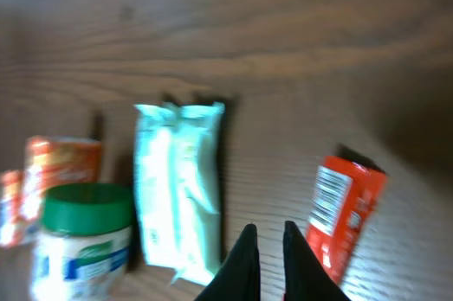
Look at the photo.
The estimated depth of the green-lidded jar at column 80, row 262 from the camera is 0.21 m.
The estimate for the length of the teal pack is 0.13 m.
